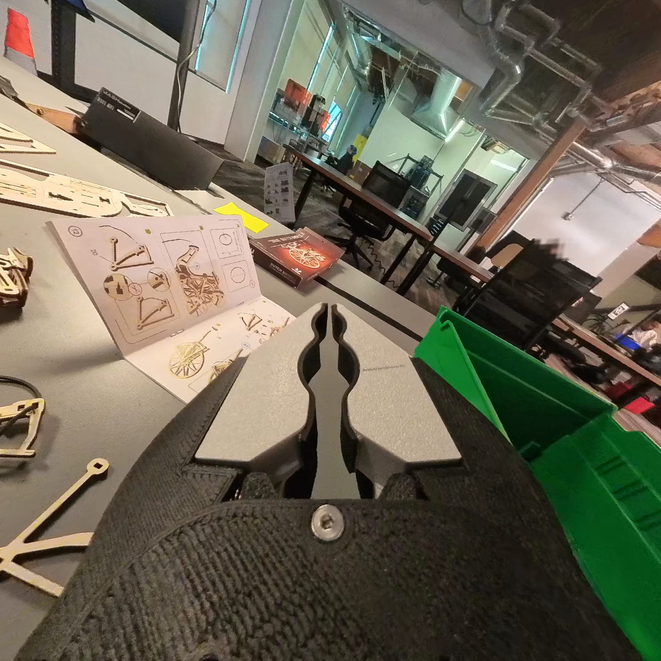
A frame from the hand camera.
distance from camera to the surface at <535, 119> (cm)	395.8
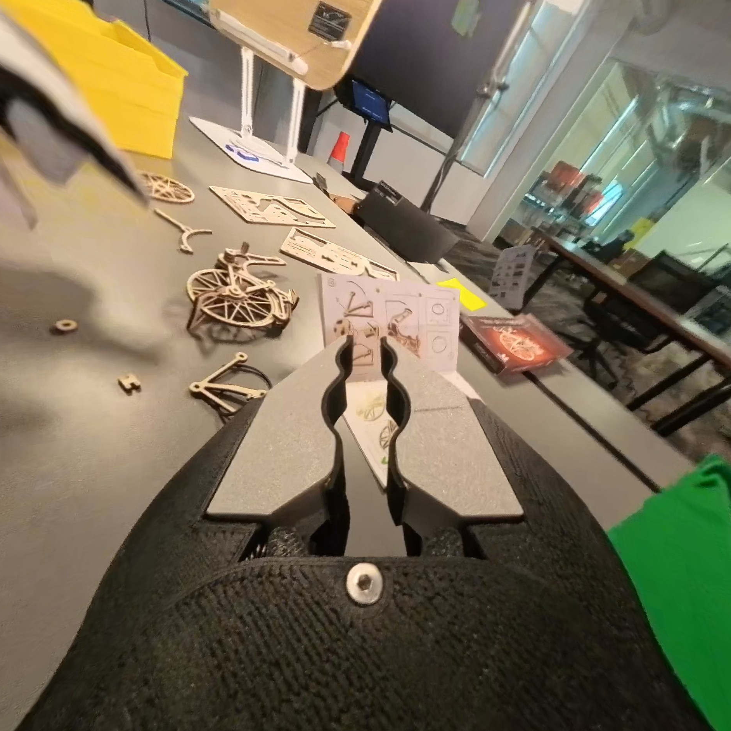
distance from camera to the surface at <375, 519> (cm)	18.1
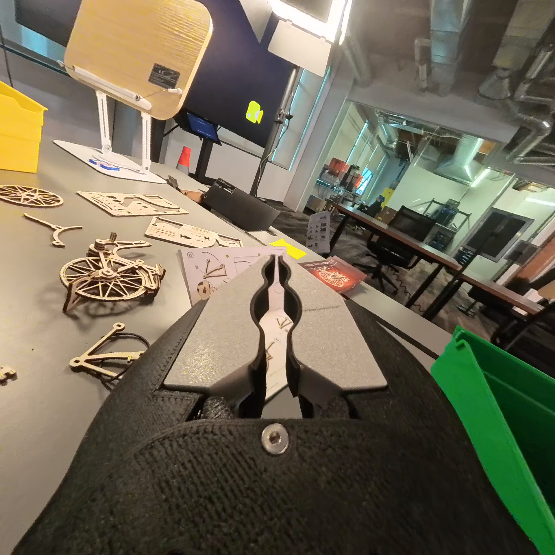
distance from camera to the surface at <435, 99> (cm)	389.5
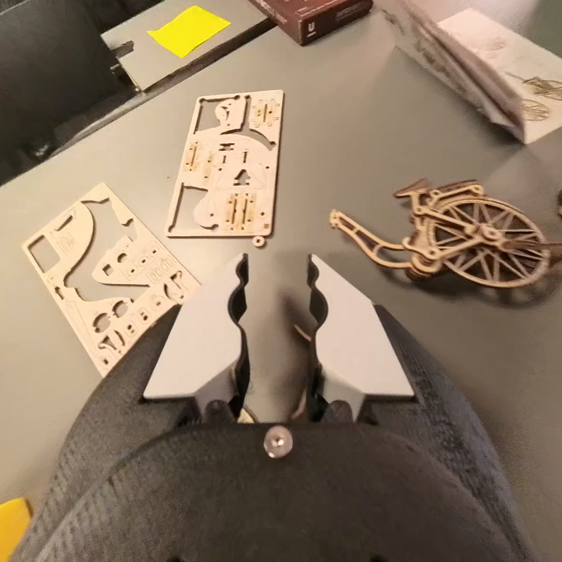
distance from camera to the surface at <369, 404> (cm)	6.2
